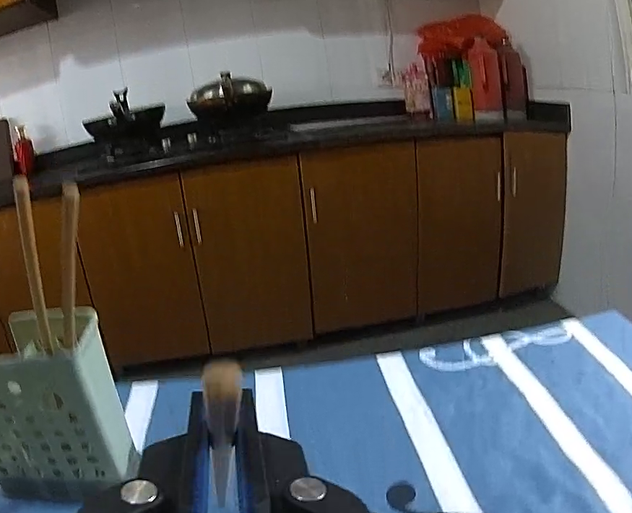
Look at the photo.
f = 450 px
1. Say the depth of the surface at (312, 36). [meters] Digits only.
1.82
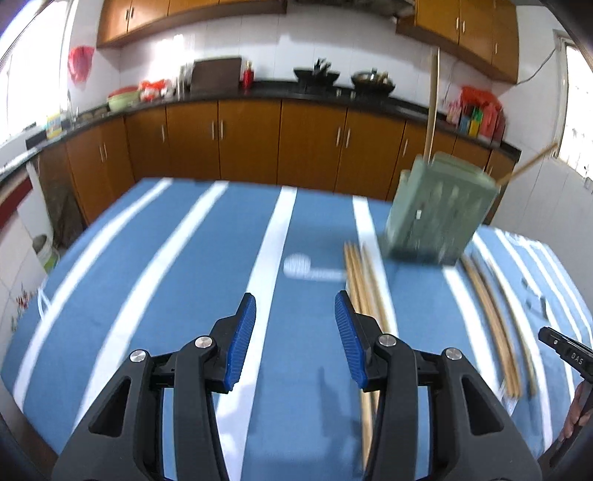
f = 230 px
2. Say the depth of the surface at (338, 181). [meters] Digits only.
1.44
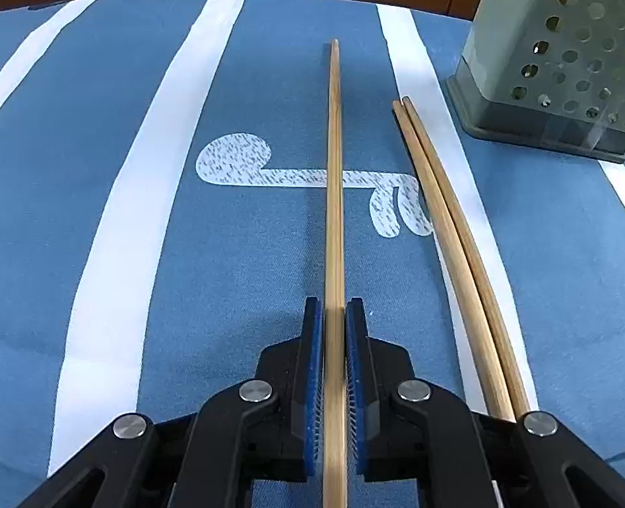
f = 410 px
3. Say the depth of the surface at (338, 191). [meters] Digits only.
0.16
